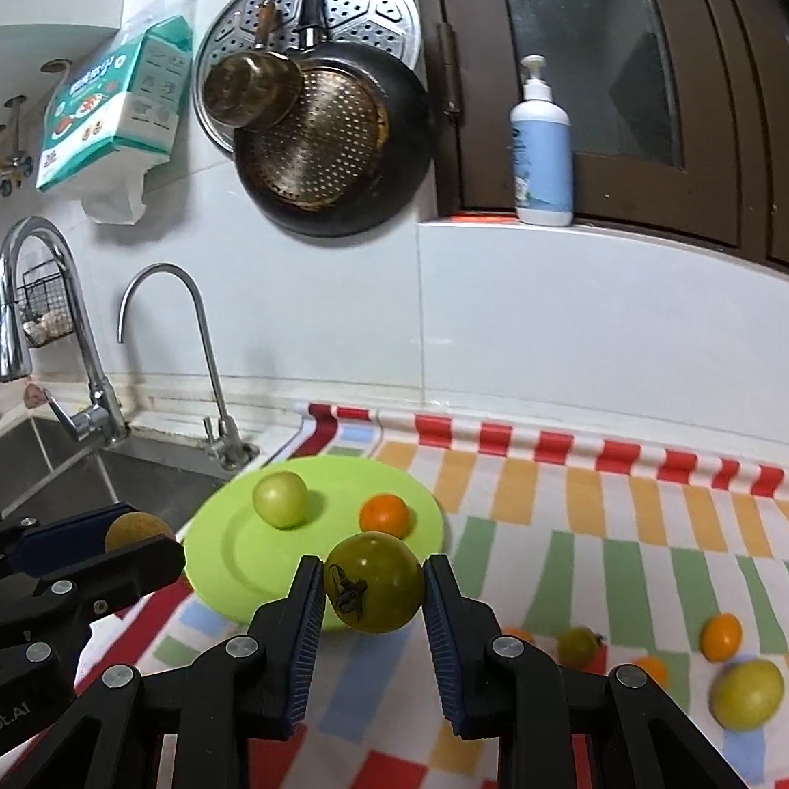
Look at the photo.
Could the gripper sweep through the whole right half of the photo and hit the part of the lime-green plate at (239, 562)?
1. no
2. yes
1
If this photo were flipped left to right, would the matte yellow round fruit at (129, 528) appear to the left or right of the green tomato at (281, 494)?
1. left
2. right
2
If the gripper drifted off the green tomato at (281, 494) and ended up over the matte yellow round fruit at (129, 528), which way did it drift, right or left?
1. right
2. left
2
